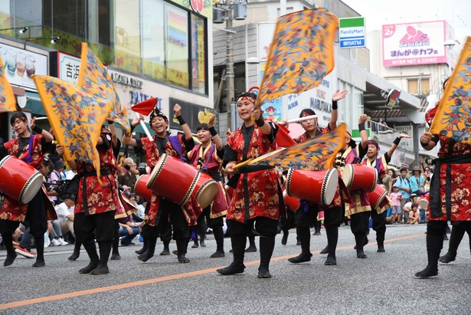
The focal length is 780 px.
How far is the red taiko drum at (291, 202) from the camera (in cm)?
1147.7
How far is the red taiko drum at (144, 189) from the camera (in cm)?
918.8
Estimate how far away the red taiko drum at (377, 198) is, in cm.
957.8
